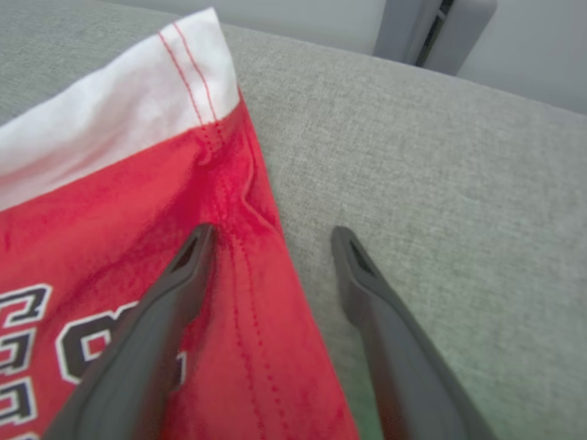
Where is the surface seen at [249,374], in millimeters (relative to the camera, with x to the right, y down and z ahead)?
(-11, 40, 77)

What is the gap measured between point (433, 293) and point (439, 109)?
0.250 feet

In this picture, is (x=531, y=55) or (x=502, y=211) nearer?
(x=502, y=211)

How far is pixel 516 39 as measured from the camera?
32.8 centimetres

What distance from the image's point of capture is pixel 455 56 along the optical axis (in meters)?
0.362

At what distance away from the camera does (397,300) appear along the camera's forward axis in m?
0.076

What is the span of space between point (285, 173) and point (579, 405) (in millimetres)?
107

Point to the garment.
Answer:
[69, 214]

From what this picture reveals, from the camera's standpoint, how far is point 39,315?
80mm

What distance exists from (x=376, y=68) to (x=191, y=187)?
0.099 m

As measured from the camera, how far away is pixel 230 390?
7.5 centimetres

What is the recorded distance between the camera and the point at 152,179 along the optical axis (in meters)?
0.100

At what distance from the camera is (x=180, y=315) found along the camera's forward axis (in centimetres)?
7.3

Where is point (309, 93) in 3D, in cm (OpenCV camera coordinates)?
(0.7, -5.3, 12.4)

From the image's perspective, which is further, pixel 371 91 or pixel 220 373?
pixel 371 91

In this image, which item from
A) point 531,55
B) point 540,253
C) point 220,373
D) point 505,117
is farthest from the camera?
point 531,55

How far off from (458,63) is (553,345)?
0.386 metres

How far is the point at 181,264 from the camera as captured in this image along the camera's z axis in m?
0.084
